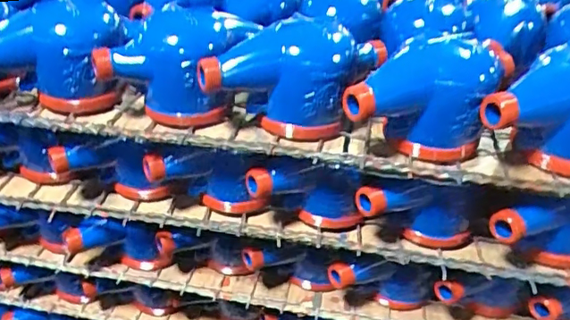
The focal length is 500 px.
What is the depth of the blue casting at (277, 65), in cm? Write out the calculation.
Edges: (197, 78), (352, 78)
Actual size: about 12.3 cm
Size in the image = 352 - 197 = 155 px
Depth = focal length * actual size / size in the image = 500 * 12.3 / 155 = 39.7 cm
